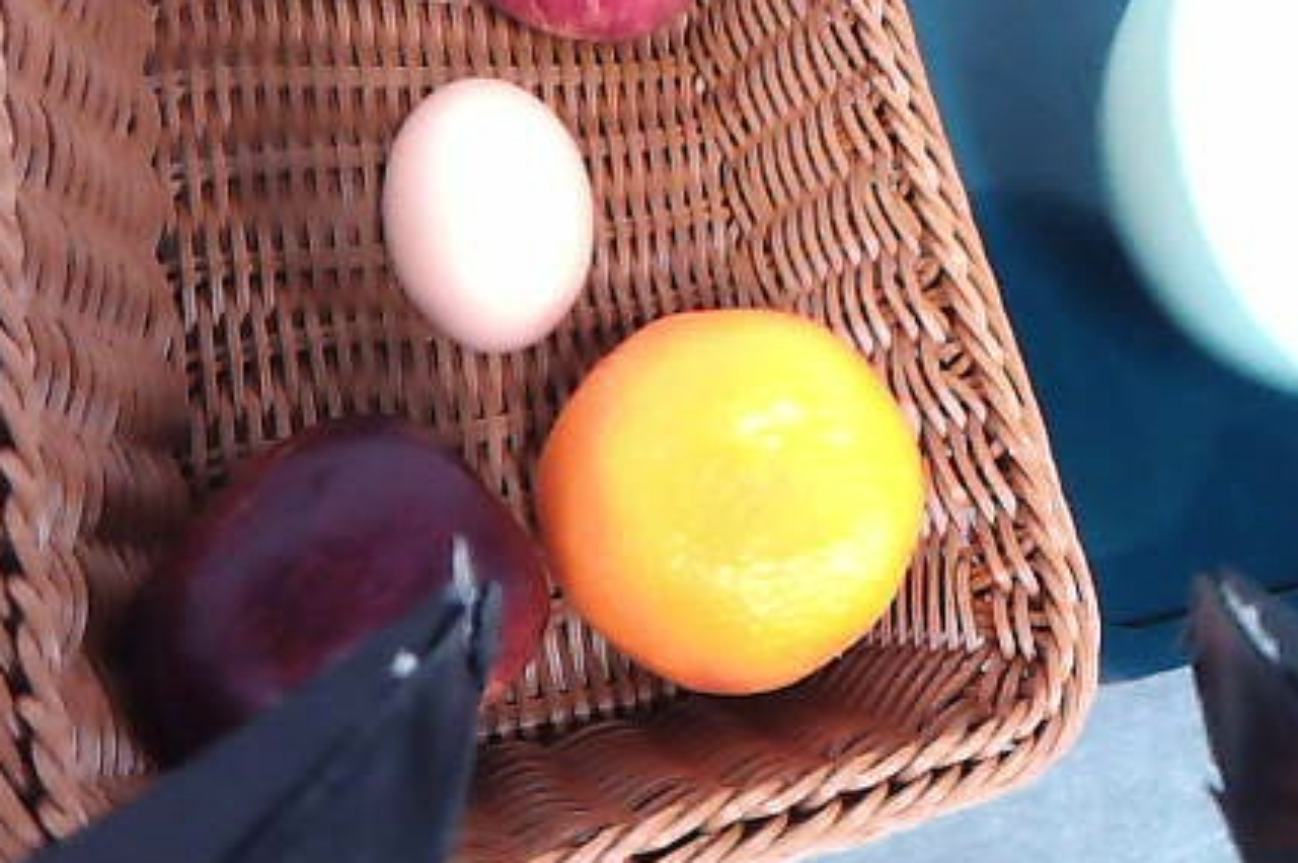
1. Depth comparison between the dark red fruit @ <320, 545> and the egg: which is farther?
That's the egg.
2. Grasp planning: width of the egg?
About 4.2 centimetres across.
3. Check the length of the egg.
5.9 centimetres, roughly.
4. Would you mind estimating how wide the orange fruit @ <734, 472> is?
Roughly 7.4 centimetres.
